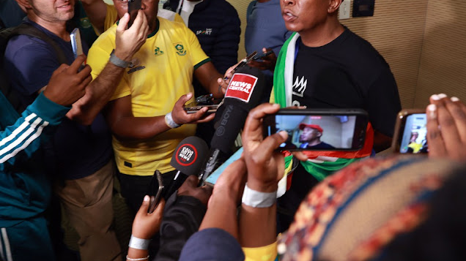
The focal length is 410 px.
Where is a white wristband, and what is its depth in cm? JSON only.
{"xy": [258, 198], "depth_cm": 67.2}
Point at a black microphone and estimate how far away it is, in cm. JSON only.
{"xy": [234, 114], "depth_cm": 87.5}
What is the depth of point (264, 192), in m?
0.676
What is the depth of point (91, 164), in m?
1.250
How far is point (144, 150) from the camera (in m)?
1.246
